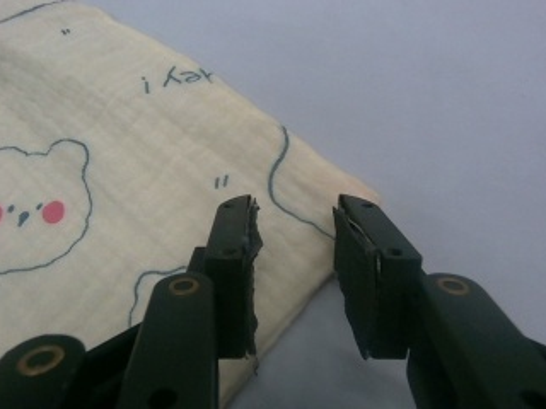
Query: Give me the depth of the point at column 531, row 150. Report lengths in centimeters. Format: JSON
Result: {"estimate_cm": 14.6}
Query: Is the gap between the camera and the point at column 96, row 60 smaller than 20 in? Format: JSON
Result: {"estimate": true}
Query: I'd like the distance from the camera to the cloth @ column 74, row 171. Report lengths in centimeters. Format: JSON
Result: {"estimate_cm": 14.6}
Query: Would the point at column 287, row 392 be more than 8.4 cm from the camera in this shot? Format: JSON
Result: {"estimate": true}
